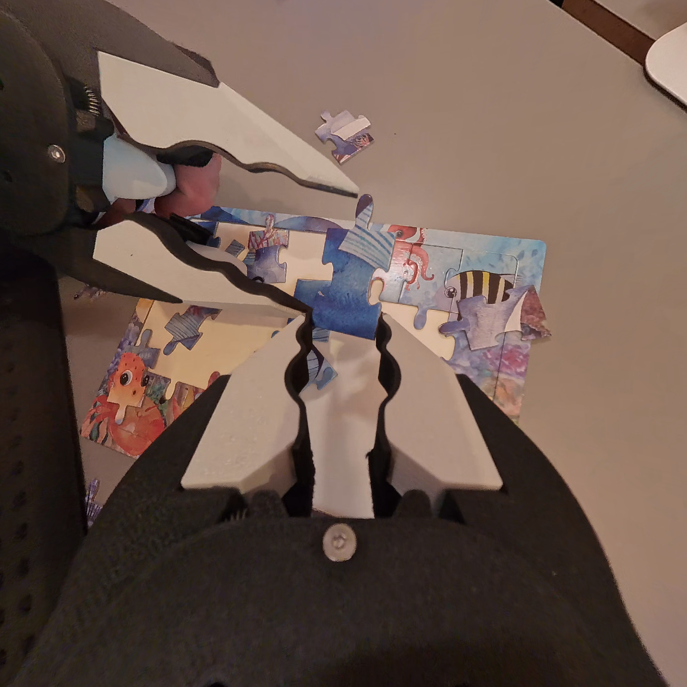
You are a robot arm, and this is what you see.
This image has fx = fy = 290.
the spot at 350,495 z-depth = 6.9 in
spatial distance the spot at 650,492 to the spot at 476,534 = 6.5 in
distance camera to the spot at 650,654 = 5.1 in
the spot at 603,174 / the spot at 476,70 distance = 5.3 in
